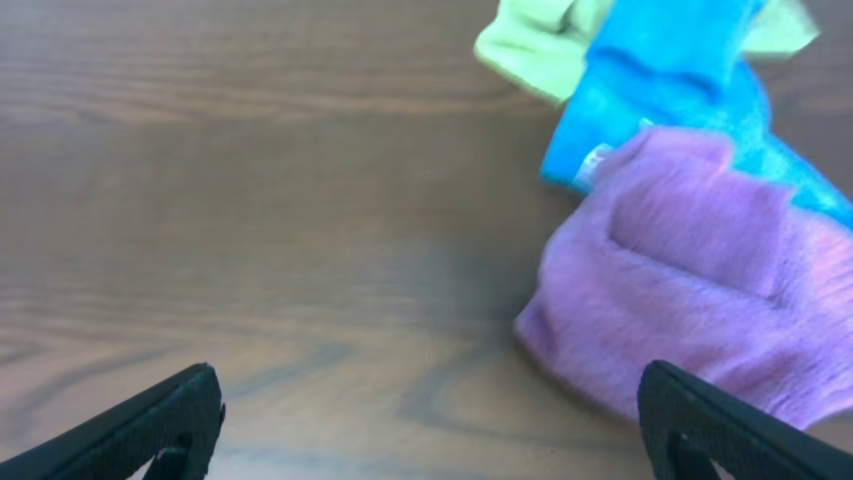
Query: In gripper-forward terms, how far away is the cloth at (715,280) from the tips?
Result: 13.7 cm.
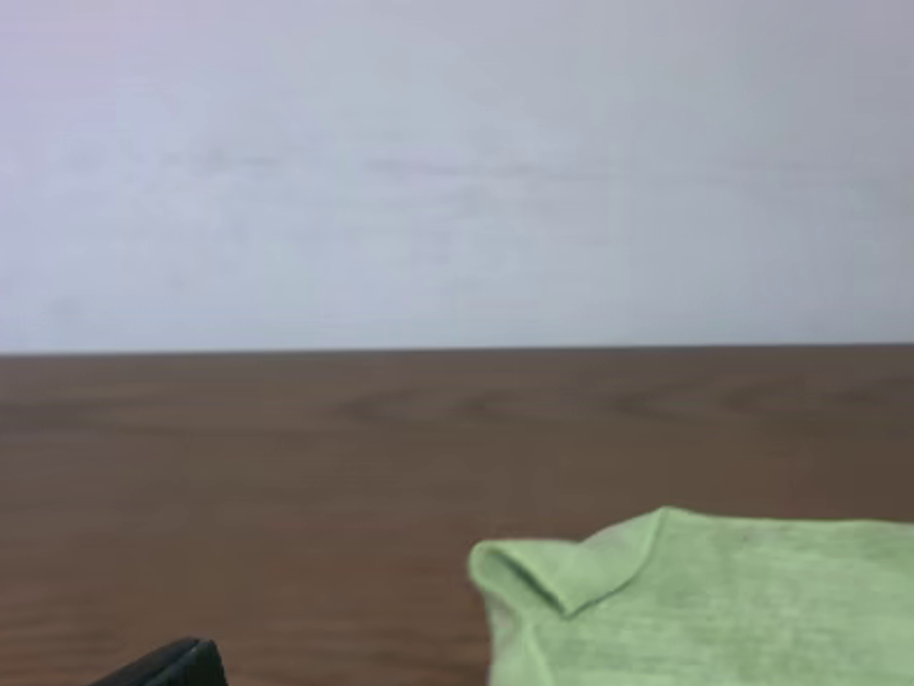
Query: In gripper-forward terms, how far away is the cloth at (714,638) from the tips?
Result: 21.4 cm.
